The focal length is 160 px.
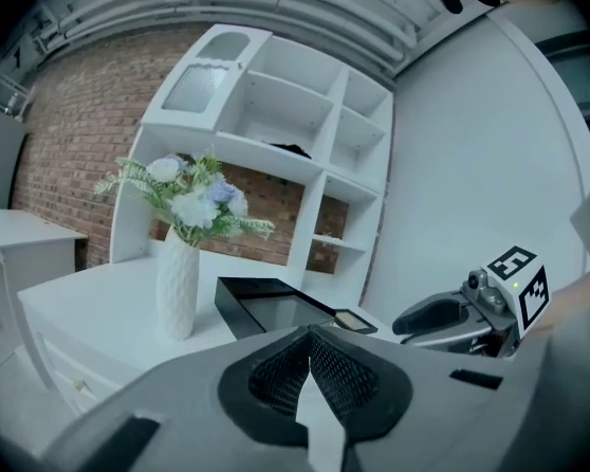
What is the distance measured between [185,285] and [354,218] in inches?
29.16

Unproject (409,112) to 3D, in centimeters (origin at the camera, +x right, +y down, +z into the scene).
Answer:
(82.7, -92.7, 85.9)

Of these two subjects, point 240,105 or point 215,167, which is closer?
point 215,167

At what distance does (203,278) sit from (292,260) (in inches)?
13.93

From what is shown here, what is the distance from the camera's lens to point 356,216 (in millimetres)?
750

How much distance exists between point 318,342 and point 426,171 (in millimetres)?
1049

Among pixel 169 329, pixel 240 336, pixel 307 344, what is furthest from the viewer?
pixel 240 336

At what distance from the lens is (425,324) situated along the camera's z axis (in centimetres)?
15.8

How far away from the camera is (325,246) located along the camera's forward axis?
883 millimetres

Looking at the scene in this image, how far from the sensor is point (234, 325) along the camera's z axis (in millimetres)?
283

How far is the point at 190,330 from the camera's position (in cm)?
23.7

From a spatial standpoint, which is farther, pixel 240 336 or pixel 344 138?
pixel 344 138

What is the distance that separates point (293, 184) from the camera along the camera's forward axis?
2.703 feet

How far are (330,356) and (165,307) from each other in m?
0.267

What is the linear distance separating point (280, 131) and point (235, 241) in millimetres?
598

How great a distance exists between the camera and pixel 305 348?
0.090m

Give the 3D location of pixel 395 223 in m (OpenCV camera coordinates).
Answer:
(0.616, -0.081, 0.878)

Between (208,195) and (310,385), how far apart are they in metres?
0.333

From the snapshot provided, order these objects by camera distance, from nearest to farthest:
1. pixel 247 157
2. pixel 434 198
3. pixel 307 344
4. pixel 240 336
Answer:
pixel 307 344 → pixel 240 336 → pixel 247 157 → pixel 434 198

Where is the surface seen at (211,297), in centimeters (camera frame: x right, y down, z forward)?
(-24.2, 17.7, 41.6)

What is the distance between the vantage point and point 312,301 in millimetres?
396

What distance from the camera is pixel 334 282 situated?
31.24 inches

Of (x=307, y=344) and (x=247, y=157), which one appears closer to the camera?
(x=307, y=344)
